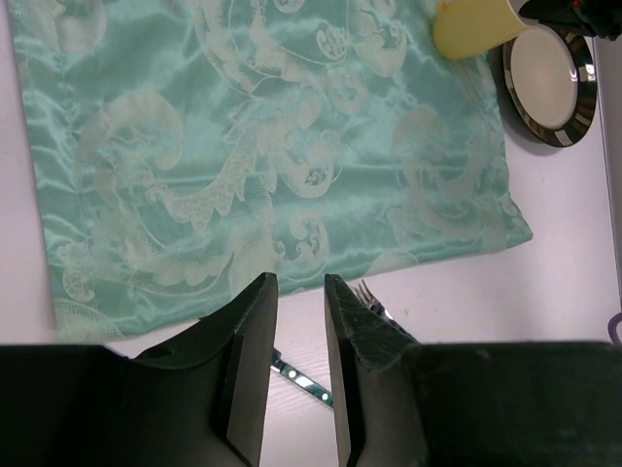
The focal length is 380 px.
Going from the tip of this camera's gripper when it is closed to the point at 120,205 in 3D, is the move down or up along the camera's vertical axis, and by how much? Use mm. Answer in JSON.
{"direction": "up", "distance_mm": 45}

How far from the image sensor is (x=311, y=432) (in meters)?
0.399

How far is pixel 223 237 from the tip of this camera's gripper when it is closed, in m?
0.230

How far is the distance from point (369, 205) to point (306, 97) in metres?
0.138

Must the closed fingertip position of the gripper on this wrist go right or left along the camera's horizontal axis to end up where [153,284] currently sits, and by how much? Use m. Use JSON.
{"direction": "left", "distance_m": 0.136}

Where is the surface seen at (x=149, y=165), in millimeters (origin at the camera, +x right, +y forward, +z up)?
(-146, 336, 65)

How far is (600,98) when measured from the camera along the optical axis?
669 mm

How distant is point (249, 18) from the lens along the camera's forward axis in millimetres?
378

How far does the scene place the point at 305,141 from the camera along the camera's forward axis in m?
0.405

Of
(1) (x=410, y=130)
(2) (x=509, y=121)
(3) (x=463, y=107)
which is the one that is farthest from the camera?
(2) (x=509, y=121)

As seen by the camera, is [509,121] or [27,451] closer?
[27,451]

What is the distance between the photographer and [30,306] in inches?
11.74

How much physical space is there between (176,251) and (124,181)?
7.4cm

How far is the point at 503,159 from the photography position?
537 millimetres

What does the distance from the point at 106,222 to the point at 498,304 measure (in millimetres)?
493

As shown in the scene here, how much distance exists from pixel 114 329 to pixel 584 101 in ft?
2.410

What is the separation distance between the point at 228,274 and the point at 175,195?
0.089m

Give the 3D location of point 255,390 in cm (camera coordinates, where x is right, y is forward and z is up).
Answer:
(-1.6, 10.0, -4.0)

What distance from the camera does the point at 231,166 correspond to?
369 mm

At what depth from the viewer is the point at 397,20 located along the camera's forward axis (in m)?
0.459

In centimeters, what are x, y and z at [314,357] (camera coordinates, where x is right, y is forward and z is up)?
(0.1, 40.4, -12.6)

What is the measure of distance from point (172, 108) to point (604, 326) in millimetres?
742

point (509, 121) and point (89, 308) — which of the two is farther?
point (509, 121)

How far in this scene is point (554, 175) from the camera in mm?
597

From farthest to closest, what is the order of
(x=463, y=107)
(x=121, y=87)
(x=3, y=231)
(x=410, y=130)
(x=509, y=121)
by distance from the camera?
1. (x=509, y=121)
2. (x=463, y=107)
3. (x=410, y=130)
4. (x=121, y=87)
5. (x=3, y=231)

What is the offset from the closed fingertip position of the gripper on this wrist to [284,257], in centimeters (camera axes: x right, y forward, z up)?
(-2.4, 24.1, -0.3)
